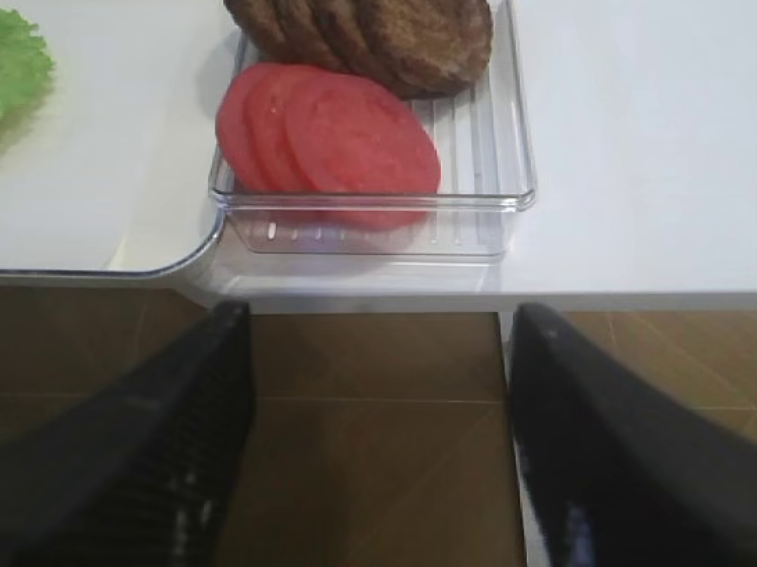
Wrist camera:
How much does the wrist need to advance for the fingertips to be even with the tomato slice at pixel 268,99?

Still 18.4 centimeters.

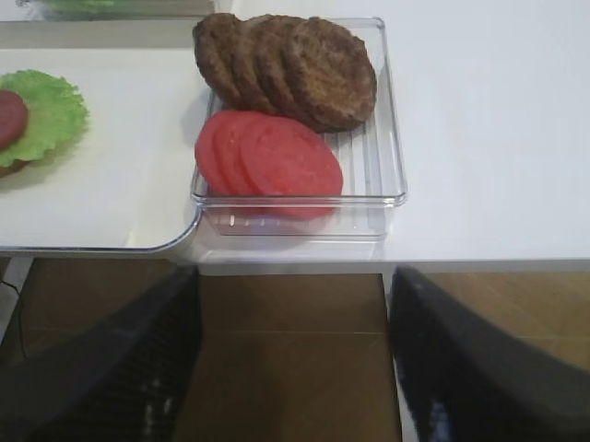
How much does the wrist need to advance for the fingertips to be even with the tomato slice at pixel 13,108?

Still 25.0 centimeters.

